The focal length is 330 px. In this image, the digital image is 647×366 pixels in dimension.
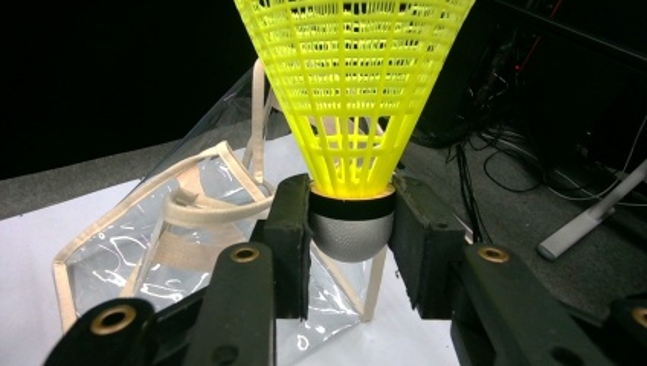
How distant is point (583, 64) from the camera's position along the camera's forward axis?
1.30 metres

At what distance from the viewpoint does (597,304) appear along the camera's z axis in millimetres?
1109

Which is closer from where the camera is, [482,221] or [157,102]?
[157,102]

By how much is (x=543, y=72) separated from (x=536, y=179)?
19.31 inches

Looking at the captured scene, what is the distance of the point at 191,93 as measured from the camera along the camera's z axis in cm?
119.0

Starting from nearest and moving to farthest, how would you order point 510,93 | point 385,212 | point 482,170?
point 385,212 < point 482,170 < point 510,93

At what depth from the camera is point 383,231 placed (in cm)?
9.1

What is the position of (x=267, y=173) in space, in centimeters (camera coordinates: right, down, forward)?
(-7.8, -1.3, 46.9)

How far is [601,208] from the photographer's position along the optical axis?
131.8cm

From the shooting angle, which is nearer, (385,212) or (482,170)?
(385,212)

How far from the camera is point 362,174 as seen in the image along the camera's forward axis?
8.7 centimetres

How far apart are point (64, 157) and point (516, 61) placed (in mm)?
1946

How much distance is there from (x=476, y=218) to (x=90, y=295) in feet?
4.25

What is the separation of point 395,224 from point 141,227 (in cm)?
31.5

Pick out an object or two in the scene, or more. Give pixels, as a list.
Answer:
- yellow shuttlecock (351, 98)

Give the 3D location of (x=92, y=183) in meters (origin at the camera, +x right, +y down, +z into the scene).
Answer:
(-0.834, 0.005, 1.191)

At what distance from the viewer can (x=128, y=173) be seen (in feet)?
3.93

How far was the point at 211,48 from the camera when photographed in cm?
112.0
